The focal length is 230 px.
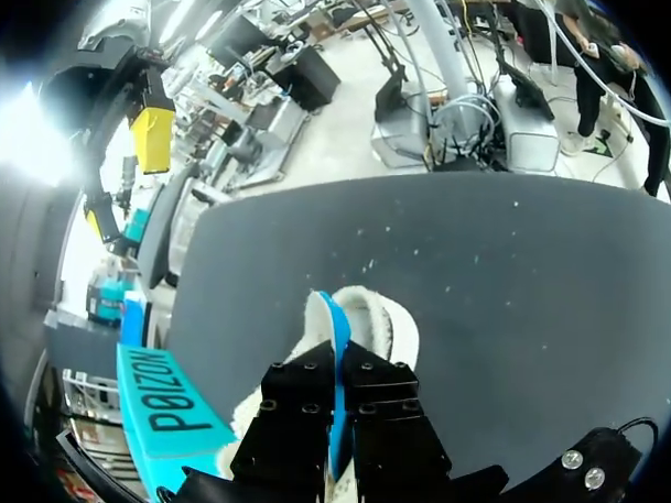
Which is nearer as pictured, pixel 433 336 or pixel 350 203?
pixel 433 336

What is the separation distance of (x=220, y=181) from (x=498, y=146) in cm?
297.5

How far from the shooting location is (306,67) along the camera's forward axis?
1529 mm

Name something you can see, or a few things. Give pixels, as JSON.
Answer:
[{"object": "insole", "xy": [333, 326]}]

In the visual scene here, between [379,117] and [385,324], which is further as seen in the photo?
[379,117]

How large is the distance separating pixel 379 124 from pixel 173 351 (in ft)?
3.581

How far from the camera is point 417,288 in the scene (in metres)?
0.185

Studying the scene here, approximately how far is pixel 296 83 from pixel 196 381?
84.91 inches

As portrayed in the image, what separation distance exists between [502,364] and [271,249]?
0.297m

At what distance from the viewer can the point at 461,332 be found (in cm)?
15.2

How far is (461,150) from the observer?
2.722ft

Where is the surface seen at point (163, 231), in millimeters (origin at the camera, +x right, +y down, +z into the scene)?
(-867, -110, 940)

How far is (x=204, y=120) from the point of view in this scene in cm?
271.5

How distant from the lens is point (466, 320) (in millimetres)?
153

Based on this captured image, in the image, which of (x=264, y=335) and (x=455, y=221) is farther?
(x=264, y=335)

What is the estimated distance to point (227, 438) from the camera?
22.9 cm

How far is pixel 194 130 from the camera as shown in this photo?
2.701 metres

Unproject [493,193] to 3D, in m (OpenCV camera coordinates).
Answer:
(0.140, -0.054, 0.170)
